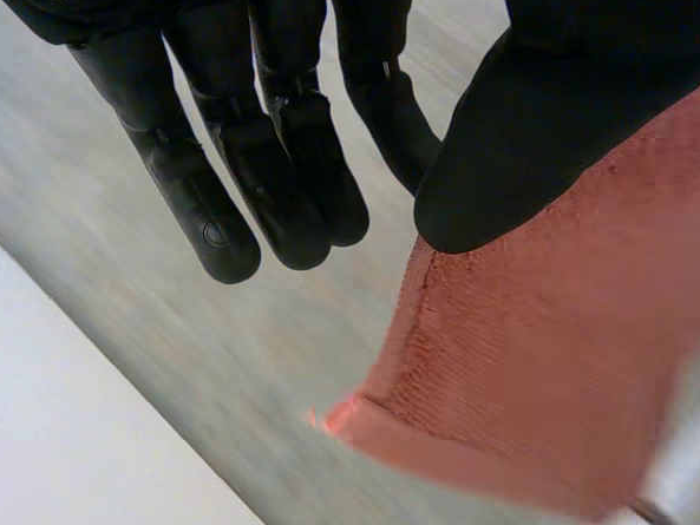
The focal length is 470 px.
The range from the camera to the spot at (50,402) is 50.1 centimeters.
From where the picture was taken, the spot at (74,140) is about 64.8 centimeters away.
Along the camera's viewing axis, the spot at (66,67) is 65.6 centimeters out.
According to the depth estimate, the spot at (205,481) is 56.0 centimeters from the camera.
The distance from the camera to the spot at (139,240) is 62.5 centimeters.
